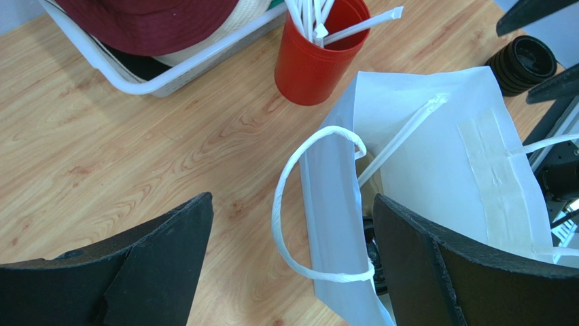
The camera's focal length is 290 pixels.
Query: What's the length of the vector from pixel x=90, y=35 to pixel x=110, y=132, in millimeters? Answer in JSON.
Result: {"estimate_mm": 133}
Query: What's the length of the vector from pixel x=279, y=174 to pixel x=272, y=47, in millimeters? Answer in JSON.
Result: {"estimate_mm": 225}
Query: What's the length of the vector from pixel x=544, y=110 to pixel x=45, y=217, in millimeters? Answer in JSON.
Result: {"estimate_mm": 877}
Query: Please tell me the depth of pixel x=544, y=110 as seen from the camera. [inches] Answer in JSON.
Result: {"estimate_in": 22.9}
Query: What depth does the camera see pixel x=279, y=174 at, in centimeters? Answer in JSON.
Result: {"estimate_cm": 45.9}
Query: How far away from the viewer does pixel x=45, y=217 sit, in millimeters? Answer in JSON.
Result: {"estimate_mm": 390}
